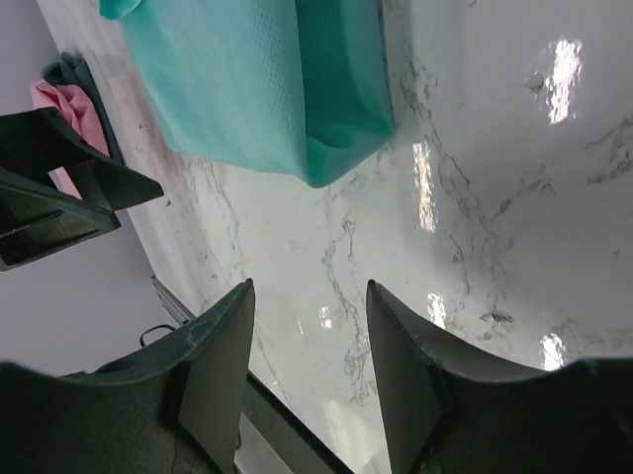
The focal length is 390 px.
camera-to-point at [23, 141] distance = 31 centimeters.
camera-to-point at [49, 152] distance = 32 centimeters.
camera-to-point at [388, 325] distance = 11 centimeters.
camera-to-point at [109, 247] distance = 80 centimeters.
